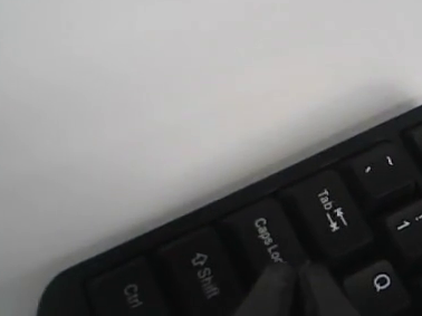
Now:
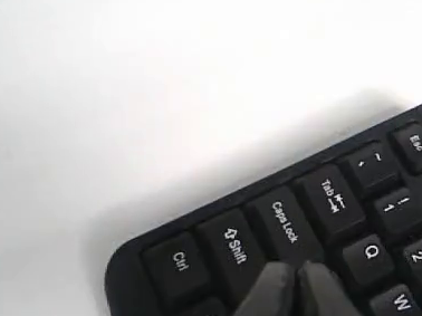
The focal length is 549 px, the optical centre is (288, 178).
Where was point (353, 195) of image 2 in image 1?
[357, 210]
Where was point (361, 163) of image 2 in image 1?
[368, 169]
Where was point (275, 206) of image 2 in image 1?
[258, 223]
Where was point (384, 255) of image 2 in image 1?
[398, 286]
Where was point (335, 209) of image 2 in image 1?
[335, 227]
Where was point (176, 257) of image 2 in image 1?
[128, 290]
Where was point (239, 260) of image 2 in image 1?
[209, 294]
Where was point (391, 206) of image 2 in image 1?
[406, 222]
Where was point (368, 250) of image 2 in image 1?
[378, 280]
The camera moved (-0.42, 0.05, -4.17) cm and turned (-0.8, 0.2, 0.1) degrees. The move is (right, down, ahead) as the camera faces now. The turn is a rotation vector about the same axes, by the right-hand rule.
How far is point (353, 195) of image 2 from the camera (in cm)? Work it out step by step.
Same point in image 1: (357, 210)
Lens distortion: small
With the camera's turn undone = (357, 210) rotated by (0.8, -0.2, -0.1) degrees = (355, 202)
Parallax in y = 202 - 195 = 7 px, too small to triangulate
Depth ≈ 19.4 cm
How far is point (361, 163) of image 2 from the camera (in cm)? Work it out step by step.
Same point in image 1: (368, 169)
Lens distortion: small
With the camera's turn undone = (368, 169) rotated by (0.8, -0.2, -0.1) degrees = (366, 161)
Parallax in x = 366 - 361 = 5 px, too small to triangulate
Depth ≈ 19.9 cm
